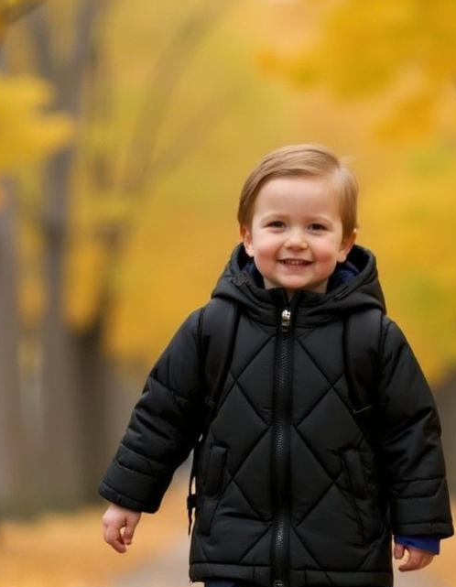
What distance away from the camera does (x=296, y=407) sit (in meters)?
10.7

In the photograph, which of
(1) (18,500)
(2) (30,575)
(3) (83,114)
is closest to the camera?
(2) (30,575)

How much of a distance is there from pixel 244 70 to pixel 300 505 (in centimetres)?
5858

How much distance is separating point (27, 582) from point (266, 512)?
2135cm

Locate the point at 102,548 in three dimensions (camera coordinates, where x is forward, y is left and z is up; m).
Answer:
(46.73, 1.57, -3.18)

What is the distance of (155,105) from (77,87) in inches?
393

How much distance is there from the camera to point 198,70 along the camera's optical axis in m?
69.3

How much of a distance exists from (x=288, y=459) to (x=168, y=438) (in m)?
0.50

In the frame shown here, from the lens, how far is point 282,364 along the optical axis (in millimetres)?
10731

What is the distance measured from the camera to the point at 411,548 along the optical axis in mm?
10590

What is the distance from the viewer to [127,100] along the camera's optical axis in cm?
6568

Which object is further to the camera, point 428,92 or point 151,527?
point 151,527

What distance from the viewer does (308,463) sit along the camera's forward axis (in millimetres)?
10607

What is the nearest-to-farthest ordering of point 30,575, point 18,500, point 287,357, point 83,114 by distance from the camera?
point 287,357, point 30,575, point 18,500, point 83,114

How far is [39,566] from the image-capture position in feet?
121

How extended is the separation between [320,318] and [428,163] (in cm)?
4801

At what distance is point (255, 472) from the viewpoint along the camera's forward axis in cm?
1064

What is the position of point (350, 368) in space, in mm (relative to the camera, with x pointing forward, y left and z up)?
(10728, -350, -215)

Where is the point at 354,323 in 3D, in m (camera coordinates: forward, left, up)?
(10.82, -0.37, -0.09)

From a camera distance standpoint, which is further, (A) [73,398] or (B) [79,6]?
(A) [73,398]

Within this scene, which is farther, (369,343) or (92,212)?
(92,212)

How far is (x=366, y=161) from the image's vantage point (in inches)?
3055

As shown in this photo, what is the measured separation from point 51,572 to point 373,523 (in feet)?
82.1
